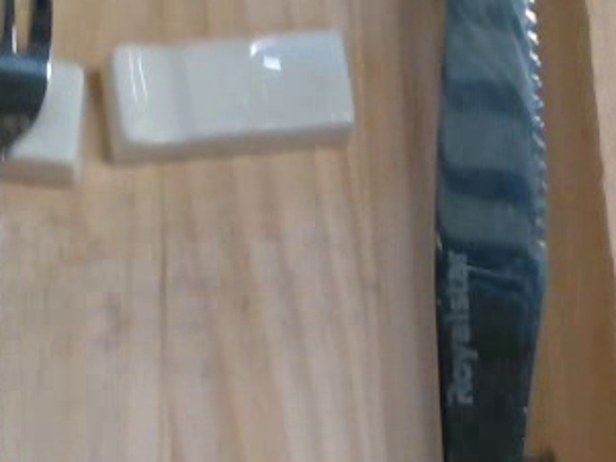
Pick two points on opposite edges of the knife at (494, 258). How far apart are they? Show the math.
Real size ≈ 1.4 cm
Opposite edges: (436, 258), (545, 258)
Apparent size = 545 - 436 = 109 px
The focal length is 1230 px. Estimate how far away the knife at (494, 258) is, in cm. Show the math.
Distance = focal length * real size / apparent size = 1230 * 1.4 / 109 = 15.8 cm
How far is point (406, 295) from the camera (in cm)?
38.6
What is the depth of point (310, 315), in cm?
37.9
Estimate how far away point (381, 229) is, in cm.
38.9
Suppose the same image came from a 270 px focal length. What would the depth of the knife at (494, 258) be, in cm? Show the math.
Distance = focal length * real size / apparent size = 270 * 1.4 / 109 = 3.5 cm
